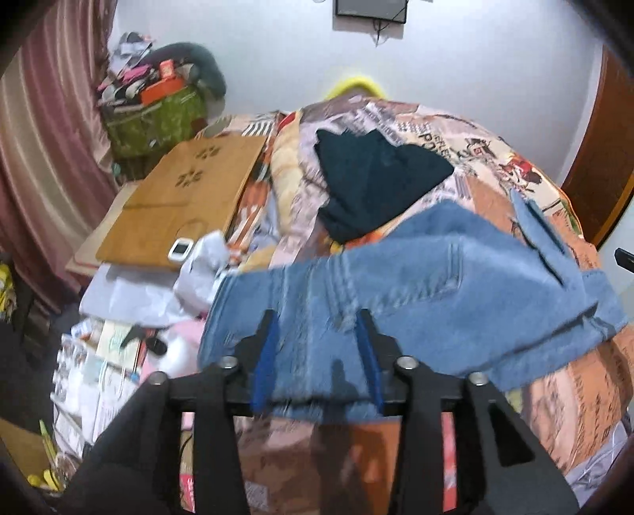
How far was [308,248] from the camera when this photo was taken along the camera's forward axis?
1.192ft

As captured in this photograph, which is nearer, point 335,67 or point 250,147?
point 250,147

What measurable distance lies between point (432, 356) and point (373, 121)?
2.255ft

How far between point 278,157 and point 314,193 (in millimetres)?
188

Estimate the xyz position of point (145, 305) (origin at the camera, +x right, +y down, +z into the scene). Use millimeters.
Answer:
(-356, 102, 404)

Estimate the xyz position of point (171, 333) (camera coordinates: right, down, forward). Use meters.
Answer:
(-0.200, 0.107, 0.277)

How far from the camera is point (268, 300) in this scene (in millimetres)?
244

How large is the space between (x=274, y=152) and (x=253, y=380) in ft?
2.08

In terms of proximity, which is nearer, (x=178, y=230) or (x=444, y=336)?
(x=444, y=336)

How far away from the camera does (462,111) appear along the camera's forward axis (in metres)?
1.25

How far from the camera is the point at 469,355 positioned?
147mm

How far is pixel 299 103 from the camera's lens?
52.93 inches

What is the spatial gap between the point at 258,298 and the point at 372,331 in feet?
0.57

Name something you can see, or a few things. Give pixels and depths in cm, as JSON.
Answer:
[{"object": "dark garment", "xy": [377, 185], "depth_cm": 43.4}, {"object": "pants", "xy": [416, 300], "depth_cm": 19.6}, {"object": "wooden board", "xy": [182, 202], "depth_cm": 47.7}, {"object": "bed", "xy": [487, 166], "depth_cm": 45.8}]

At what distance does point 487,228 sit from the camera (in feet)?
0.94

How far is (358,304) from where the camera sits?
20.9cm

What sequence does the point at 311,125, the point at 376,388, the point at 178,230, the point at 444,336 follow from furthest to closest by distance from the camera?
1. the point at 311,125
2. the point at 178,230
3. the point at 444,336
4. the point at 376,388

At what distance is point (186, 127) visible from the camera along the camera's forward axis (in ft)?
3.63
